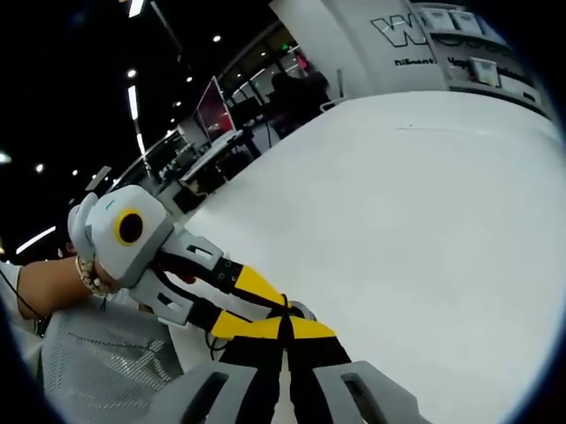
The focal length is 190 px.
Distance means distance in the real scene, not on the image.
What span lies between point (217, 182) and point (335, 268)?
137.24 inches

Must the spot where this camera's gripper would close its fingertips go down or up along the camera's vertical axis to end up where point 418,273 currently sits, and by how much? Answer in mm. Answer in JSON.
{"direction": "up", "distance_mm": 21}

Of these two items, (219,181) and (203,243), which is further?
(219,181)

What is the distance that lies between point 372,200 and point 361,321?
14.9 centimetres

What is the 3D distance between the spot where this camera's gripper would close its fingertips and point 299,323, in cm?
3.2

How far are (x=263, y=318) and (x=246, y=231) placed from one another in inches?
6.38

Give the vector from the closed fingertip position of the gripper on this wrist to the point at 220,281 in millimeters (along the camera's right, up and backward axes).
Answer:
(-56, 16, -15)

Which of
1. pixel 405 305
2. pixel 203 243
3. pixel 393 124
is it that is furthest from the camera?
pixel 393 124

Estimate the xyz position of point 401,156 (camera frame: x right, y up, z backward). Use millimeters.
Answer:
(191, 111, -250)

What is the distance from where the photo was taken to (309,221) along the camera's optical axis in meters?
0.244

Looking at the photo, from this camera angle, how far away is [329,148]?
40.3 centimetres

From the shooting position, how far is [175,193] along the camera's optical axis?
10.521ft

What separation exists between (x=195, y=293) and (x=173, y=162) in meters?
3.669

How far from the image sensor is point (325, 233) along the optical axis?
0.214 metres

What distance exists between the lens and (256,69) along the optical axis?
260.3 cm

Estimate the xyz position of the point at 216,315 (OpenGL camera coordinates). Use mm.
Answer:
(-51, -68, -120)

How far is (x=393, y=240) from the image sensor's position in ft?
0.526

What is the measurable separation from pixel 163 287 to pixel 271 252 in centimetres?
13.9

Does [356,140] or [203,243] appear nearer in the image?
[203,243]

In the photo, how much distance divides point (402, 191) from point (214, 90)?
0.666 metres

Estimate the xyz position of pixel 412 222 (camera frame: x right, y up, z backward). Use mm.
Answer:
(131, 2, -162)

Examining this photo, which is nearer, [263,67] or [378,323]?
[378,323]

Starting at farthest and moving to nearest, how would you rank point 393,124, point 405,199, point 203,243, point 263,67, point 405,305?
point 263,67 > point 393,124 > point 405,199 > point 203,243 > point 405,305

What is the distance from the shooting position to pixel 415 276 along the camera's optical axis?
0.406 ft

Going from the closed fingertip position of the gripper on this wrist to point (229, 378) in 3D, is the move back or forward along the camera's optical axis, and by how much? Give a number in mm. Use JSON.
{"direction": "back", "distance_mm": 81}

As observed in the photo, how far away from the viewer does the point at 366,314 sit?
12.5 cm

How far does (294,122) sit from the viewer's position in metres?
1.784
